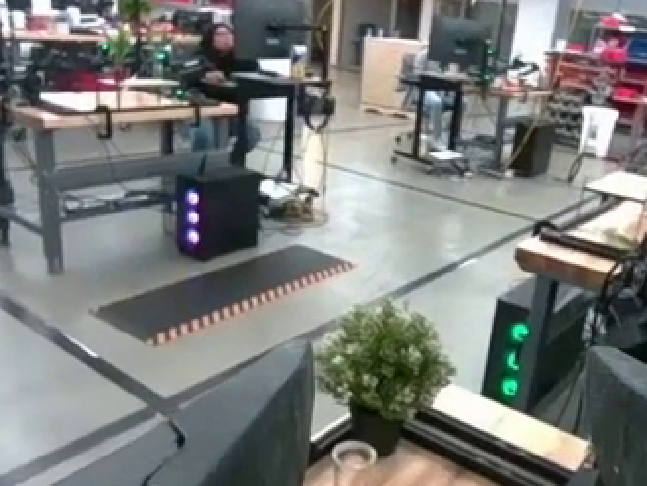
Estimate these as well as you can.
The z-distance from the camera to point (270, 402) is 8.1 centimeters.
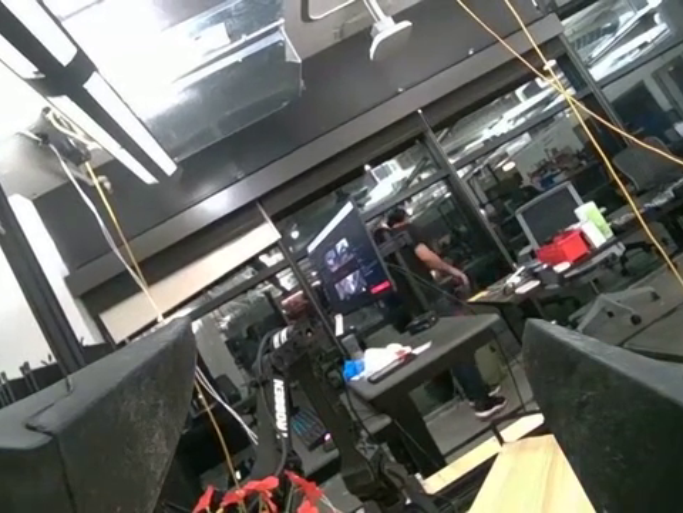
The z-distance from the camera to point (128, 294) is 344.8 centimeters.
